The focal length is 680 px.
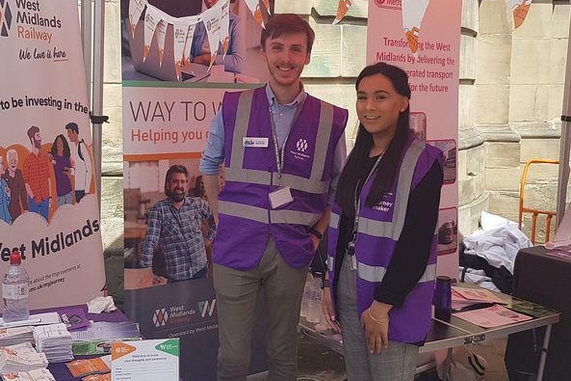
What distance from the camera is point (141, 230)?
130 inches

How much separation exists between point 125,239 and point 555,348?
2.22 metres

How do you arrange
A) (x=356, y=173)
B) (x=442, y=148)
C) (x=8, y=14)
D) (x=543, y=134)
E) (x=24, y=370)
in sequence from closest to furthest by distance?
(x=24, y=370)
(x=356, y=173)
(x=8, y=14)
(x=442, y=148)
(x=543, y=134)

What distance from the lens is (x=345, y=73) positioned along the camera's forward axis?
5721mm

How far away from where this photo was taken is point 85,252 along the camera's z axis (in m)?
3.12

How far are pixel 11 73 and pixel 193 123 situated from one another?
2.93ft

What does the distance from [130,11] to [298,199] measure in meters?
1.25

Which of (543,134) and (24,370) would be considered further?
(543,134)

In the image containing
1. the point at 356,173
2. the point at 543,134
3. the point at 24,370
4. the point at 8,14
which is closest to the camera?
the point at 24,370

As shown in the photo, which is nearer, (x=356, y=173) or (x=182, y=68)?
(x=356, y=173)

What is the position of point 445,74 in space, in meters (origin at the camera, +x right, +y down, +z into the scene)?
(0.93, -0.67, 3.89)

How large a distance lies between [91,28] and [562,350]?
2.77 m

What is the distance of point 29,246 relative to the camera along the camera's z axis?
2.87m

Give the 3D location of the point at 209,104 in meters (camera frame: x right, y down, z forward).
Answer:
(-0.38, -0.43, 3.39)

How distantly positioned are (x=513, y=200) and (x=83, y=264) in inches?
222

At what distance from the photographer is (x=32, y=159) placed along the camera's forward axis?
2.87 metres

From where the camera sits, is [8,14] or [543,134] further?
[543,134]

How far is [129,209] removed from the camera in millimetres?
3268

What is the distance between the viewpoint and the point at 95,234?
3.17 meters

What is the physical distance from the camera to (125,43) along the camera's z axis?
10.3 ft

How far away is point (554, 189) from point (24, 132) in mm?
6195

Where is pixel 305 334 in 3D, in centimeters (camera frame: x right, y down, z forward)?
(9, 65, 312)

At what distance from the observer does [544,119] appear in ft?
24.5
